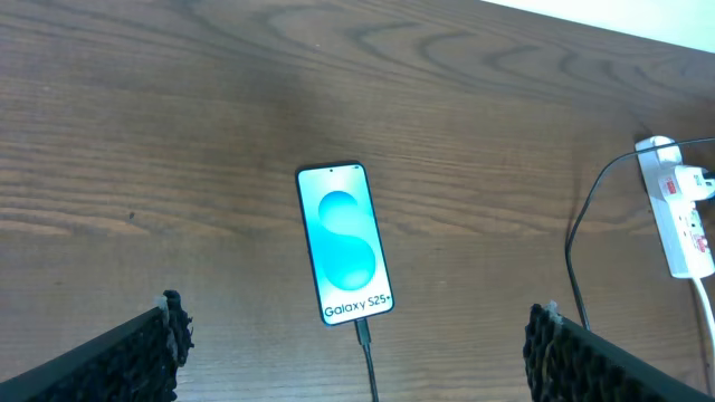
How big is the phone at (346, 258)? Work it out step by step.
Physical size ~ 15.9 cm
Endpoints: (326, 164), (359, 317)
Apparent size = sqrt((359 - 326)**2 + (317 - 164)**2) = 157 px
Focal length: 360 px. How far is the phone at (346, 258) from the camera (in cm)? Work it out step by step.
Depth = focal length * physical size / apparent size = 360 * 15.9 / 157 = 36.5 cm
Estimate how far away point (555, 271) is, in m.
0.445
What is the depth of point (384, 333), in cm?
36.3
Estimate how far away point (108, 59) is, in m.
0.352
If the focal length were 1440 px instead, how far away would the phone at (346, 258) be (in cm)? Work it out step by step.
Depth = focal length * physical size / apparent size = 1440 * 15.9 / 157 = 145.8 cm
